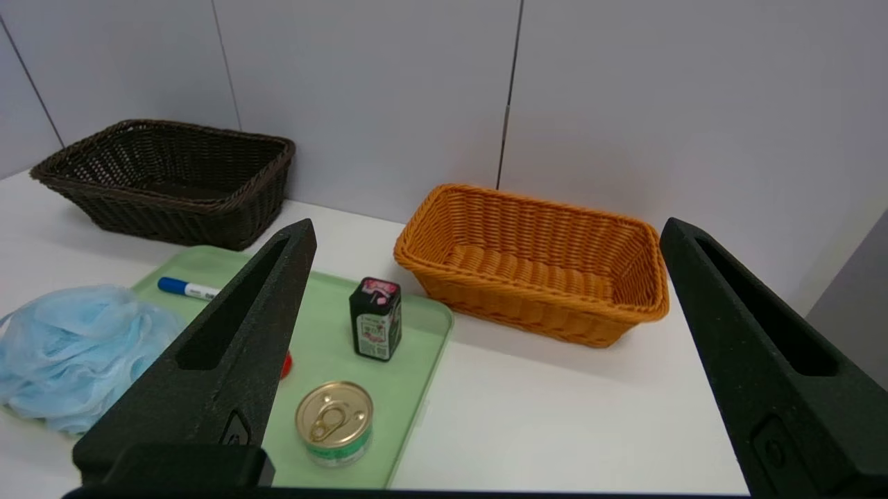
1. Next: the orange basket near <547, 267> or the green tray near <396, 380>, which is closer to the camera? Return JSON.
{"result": "green tray"}
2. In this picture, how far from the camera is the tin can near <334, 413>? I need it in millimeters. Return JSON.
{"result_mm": 386}
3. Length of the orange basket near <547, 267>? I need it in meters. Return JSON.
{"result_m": 0.292}
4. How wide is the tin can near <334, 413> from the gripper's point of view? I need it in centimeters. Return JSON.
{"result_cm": 6.2}
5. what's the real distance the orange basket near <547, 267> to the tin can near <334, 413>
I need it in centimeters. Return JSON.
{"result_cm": 34.5}
